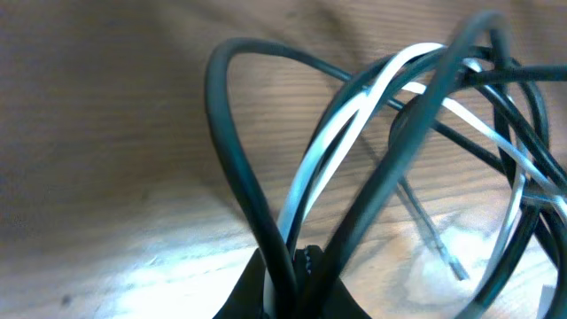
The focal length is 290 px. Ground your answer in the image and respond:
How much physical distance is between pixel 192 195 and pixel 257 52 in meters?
0.079

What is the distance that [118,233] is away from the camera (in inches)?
4.86

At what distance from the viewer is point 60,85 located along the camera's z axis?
11.5cm

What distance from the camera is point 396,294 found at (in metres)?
0.199

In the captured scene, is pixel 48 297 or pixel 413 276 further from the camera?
pixel 413 276

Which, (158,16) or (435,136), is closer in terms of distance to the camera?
(158,16)

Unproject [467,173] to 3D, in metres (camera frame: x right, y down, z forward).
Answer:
(0.151, 0.011, 0.237)

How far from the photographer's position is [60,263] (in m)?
0.114

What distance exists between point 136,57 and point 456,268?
26.5cm

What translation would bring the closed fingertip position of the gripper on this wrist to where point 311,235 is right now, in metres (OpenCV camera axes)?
(0.016, 0.010, 0.073)

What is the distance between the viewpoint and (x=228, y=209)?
14.6 centimetres

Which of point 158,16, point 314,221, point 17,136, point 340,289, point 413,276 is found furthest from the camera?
point 413,276

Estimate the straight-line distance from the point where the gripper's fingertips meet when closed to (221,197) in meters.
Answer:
0.060

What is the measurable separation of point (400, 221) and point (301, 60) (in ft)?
0.420

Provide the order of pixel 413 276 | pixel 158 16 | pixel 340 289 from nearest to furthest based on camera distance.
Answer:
1. pixel 340 289
2. pixel 158 16
3. pixel 413 276

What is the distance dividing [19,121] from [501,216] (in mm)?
341

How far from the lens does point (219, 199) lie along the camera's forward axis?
0.471ft

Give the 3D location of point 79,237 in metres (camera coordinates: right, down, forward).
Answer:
(-0.085, 0.032, 0.117)

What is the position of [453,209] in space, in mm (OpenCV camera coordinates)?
(134, 39, 228)

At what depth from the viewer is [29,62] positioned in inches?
4.36

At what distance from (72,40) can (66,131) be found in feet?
0.123

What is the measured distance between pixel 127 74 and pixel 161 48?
2.0cm

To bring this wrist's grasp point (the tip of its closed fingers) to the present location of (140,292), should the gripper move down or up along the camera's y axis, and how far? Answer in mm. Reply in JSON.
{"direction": "down", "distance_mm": 25}

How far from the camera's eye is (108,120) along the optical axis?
0.401 ft

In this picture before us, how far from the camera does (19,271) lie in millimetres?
109

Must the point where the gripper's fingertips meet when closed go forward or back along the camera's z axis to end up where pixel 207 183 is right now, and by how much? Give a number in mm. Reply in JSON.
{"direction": "forward", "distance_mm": 46}

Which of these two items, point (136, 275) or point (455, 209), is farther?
point (455, 209)
